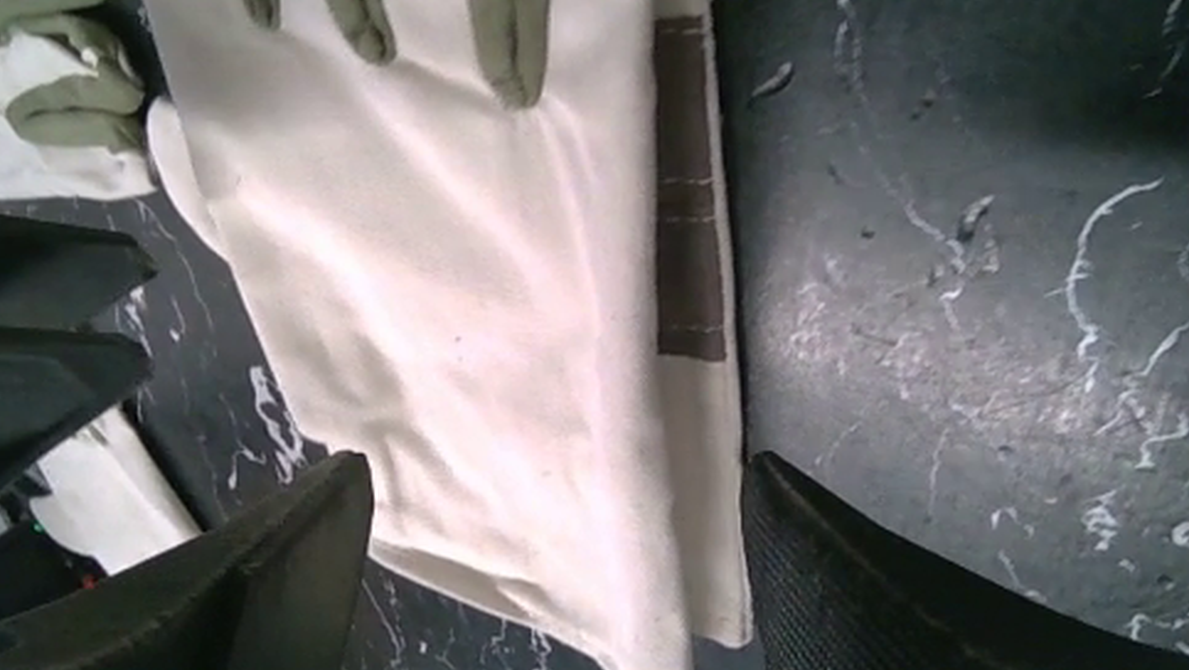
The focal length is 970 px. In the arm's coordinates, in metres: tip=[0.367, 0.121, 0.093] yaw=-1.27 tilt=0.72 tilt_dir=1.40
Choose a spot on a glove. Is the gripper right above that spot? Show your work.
Glove: pixel (11, 97)
Where the gripper would land: (790, 284)
Offset right in the picture ≈ -0.308 m
Offset up in the picture ≈ -0.018 m (measured in the arm's xy plane; from this camera angle, the point appears above the landing spot)
Picture right, in the arm's axes = (cos(yaw), sin(yaw)) = (cos(-1.27), sin(-1.27)) = (0.296, -0.955)
Picture up, in the arm's axes = (-sin(yaw), cos(yaw)) = (0.955, 0.296)
Move = offset right · picture right + offset up · picture up = -0.308 · (0.296, -0.955) + (-0.018) · (0.955, 0.296) = (-0.108, 0.289) m
Goal = tip + move = (0.367, 0.121) + (-0.108, 0.289) = (0.259, 0.410) m
Distance to move = √((-0.108)² + 0.289²) = 0.309 m
Lined up (within 0.02 m)? 0.309 ≥ 0.02, so no
